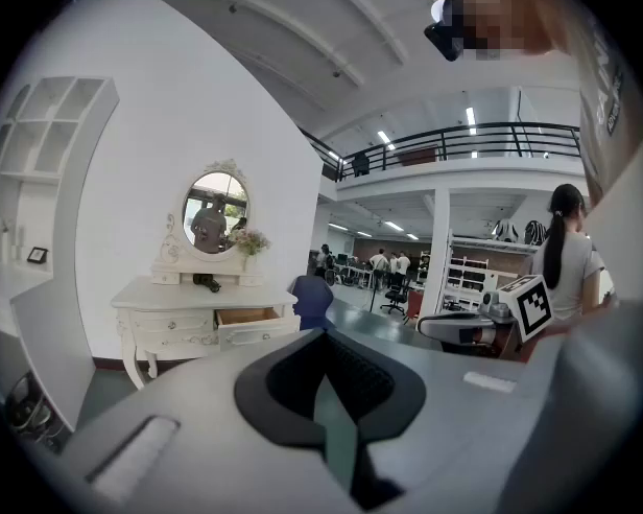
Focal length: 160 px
From the camera's viewpoint, the farther of the table seen at 200,297 and the point at 401,182 is the point at 401,182.
From the look of it, the point at 433,174 is 6.9 ft from the camera.
The segment joining the point at 401,182 and the table seen at 200,297 has a length of 10.6 ft.
The straight-line distance between the point at 381,259 and the point at 433,174 is 10.5 ft.
The point at 390,156 has a depth from the camera of 9.6 ft.
From where the picture was taken, the point at 380,133 is about 13.4 ft away.
